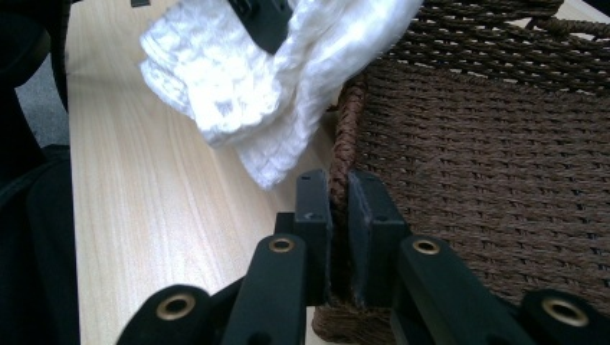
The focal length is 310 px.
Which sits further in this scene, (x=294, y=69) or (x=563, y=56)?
(x=563, y=56)

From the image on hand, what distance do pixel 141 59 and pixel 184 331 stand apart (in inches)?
13.16

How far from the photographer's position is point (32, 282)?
9.95 inches

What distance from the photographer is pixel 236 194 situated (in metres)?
0.235

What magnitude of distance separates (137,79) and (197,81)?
0.194m

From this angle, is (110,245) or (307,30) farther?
(110,245)

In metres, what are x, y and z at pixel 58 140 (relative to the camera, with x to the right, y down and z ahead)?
(-0.809, -0.106, 1.019)

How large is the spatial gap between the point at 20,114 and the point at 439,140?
0.445 m

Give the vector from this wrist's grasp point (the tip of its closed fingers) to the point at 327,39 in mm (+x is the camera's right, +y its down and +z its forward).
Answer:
(0, -60, 14)

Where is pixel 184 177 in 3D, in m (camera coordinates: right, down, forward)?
(-0.093, 0.004, 0.242)

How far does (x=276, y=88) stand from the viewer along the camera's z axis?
0.440 ft

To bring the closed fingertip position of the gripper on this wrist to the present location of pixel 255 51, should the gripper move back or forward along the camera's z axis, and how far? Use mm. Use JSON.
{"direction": "forward", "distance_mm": 30}

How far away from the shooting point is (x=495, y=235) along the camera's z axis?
0.216 meters

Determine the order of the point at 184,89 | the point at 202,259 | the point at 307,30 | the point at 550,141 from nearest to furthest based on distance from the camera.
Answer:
the point at 307,30
the point at 184,89
the point at 202,259
the point at 550,141

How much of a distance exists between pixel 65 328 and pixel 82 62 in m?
0.245

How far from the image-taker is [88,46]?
12.74 inches

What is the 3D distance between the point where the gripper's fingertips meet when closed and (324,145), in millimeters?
152

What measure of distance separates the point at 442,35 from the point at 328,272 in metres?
0.264

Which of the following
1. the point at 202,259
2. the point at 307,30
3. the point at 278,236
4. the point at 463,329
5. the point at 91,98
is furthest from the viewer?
the point at 91,98

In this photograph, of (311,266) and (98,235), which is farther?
(98,235)

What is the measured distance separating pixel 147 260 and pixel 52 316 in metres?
0.118

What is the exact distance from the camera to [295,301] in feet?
0.175

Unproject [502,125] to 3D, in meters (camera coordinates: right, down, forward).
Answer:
(0.171, -0.040, 0.268)

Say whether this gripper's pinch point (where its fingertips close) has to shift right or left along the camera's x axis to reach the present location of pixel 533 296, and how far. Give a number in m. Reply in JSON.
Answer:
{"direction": "right", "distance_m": 0.031}

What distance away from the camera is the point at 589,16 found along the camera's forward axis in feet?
1.248

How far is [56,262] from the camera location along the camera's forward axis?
26.5 centimetres

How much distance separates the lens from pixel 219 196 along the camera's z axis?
0.769 ft
